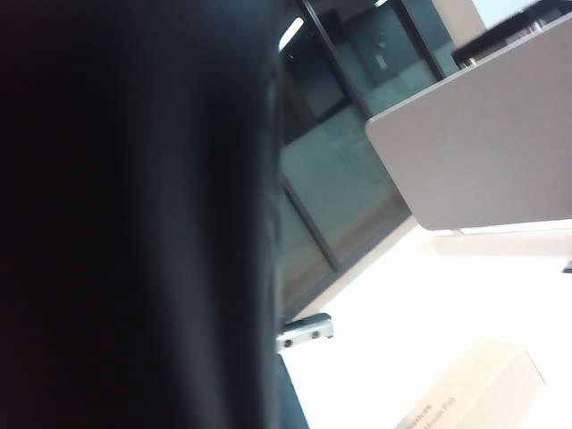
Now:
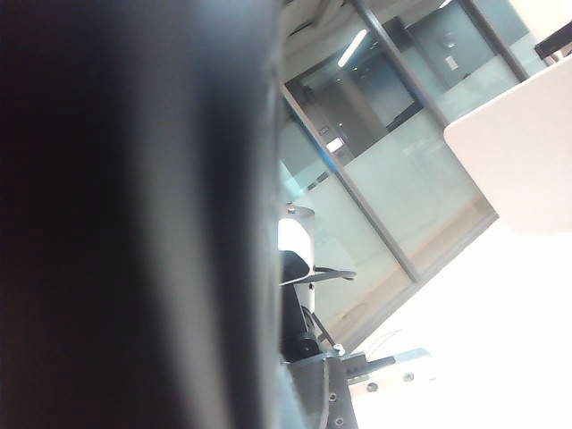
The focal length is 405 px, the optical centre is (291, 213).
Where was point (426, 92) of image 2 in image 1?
[356, 87]
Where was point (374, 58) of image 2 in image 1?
[310, 49]
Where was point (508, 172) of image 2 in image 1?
[420, 168]
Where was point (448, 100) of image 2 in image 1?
[376, 98]
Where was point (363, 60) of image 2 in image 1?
[299, 49]
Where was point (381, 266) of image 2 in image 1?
[304, 254]
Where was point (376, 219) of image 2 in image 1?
[303, 208]
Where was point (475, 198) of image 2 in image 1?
[395, 193]
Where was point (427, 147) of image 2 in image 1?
[354, 142]
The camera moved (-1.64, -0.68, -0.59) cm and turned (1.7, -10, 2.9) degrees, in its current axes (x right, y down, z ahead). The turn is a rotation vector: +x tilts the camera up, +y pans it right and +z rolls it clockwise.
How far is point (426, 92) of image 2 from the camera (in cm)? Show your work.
Same point in image 1: (356, 87)
Lens distortion: small
With the camera's turn undone = (356, 87) rotated by (-1.7, 10, -2.9) degrees = (424, 90)
Shift in x = 424 − 426 = -2 px, too small to triangulate
Estimated depth ≈ 340.2 cm
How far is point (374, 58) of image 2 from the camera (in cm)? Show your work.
Same point in image 1: (310, 49)
Lens distortion: small
With the camera's turn undone = (310, 49) rotated by (-1.7, 10, -2.9) degrees = (373, 57)
Shift in x = 373 − 374 = -1 px, too small to triangulate
Estimated depth ≈ 341.9 cm
